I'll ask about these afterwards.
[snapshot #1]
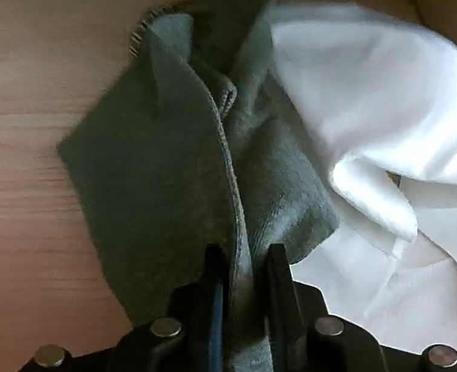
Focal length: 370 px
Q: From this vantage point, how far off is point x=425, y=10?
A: 21.2cm
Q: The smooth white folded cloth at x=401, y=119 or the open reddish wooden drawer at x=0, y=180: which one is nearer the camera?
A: The smooth white folded cloth
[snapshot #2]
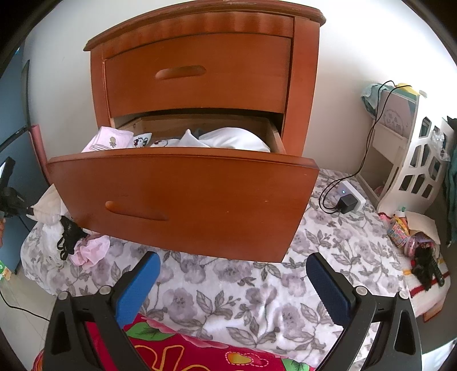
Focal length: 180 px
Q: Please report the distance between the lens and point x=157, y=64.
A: 23.0cm
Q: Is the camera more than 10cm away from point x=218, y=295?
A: Yes
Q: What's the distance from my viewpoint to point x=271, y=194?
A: 15.2cm
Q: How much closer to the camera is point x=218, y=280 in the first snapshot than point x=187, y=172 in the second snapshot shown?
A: 4.7cm
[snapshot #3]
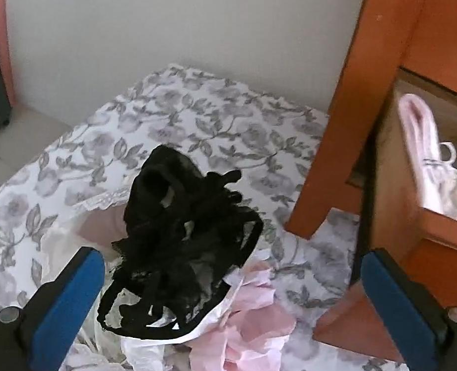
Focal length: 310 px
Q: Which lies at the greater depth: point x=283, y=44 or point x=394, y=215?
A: Point x=283, y=44
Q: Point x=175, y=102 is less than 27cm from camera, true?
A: No
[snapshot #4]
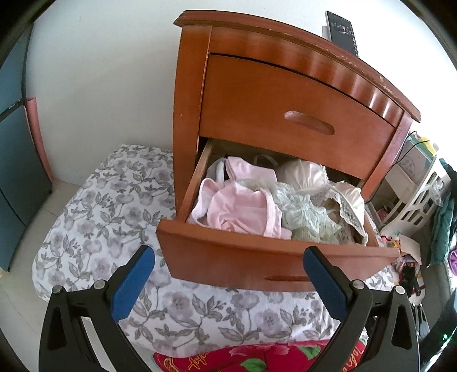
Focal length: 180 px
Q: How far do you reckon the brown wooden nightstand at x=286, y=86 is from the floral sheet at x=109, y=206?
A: 56.6cm
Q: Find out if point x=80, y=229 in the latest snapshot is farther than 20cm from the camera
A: Yes
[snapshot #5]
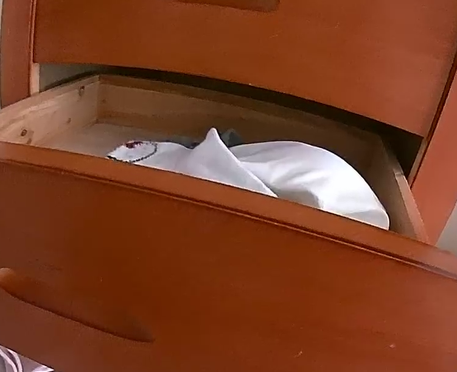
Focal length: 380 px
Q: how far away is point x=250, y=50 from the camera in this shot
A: 28.9cm
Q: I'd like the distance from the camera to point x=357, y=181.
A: 26.1cm
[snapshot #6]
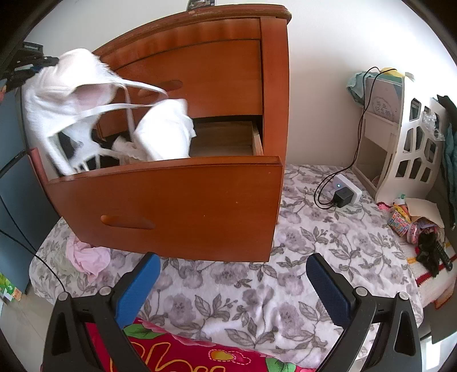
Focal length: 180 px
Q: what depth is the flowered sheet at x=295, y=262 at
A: 34.9cm
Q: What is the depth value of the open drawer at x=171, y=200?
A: 17.1cm
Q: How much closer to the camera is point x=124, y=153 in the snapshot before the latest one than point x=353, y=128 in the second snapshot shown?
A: 23.6cm
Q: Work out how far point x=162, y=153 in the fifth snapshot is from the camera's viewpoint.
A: 31.2cm
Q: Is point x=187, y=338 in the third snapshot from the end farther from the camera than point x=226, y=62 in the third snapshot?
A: No
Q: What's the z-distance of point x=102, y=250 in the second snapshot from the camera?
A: 33.7cm
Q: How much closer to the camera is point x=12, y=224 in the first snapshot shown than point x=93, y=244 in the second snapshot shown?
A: 14.6cm
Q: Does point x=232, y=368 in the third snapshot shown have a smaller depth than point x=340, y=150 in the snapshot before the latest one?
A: Yes
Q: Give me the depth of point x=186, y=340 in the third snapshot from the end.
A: 26.8cm
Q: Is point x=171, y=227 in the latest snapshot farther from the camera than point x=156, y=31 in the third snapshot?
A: No
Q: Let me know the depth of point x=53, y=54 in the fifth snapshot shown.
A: 33.0cm
